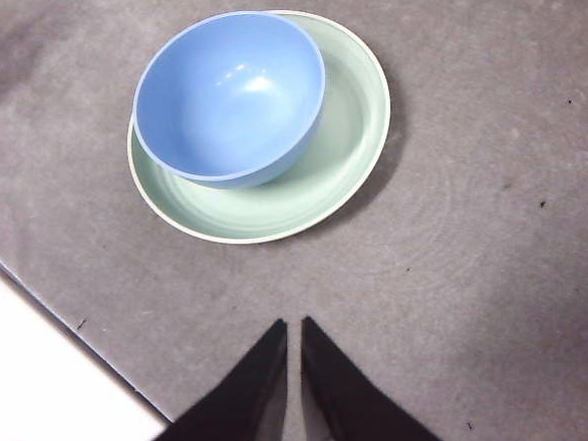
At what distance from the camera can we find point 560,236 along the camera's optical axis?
0.958ft

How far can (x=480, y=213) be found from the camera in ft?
1.003

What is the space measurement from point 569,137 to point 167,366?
317mm

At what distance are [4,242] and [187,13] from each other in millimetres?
258

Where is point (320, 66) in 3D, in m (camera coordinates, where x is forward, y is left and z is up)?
(0.301, -0.018, 0.102)

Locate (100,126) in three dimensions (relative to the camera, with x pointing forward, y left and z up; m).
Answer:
(0.395, 0.168, 0.082)

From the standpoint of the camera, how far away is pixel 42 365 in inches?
12.71

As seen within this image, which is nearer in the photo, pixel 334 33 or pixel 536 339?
pixel 536 339

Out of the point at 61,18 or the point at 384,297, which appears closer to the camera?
the point at 384,297

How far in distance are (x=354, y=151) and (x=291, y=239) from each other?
0.261 feet

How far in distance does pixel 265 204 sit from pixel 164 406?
0.152 metres

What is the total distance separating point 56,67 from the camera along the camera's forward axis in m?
0.431

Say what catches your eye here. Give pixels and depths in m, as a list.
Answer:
- plate (349, 136): 0.338 m
- bowl (229, 95): 0.362 m

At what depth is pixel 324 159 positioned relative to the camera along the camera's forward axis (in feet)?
1.101

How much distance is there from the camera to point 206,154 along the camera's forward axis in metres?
0.346

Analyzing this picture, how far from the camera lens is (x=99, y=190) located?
1.218ft

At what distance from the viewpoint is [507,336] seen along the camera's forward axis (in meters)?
0.276

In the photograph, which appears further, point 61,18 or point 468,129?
point 61,18
